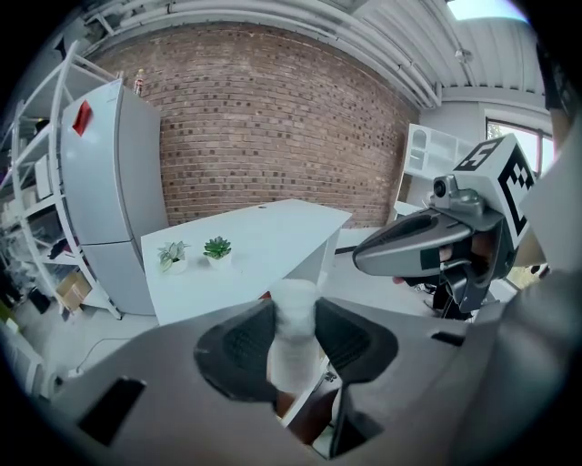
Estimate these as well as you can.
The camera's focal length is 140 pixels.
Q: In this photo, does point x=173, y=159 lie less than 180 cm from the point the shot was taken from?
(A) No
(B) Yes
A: (B) Yes
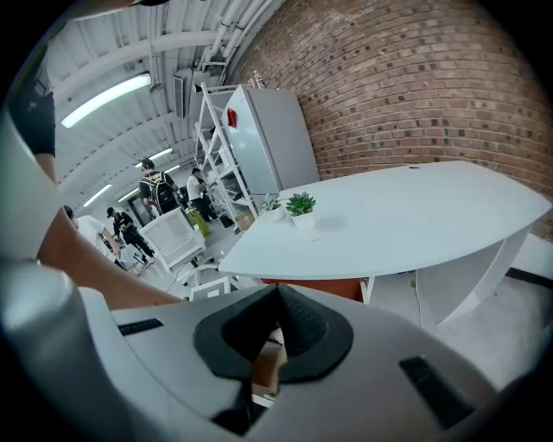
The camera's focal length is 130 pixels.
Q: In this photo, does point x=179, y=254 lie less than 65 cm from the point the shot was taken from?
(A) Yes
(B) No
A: (B) No
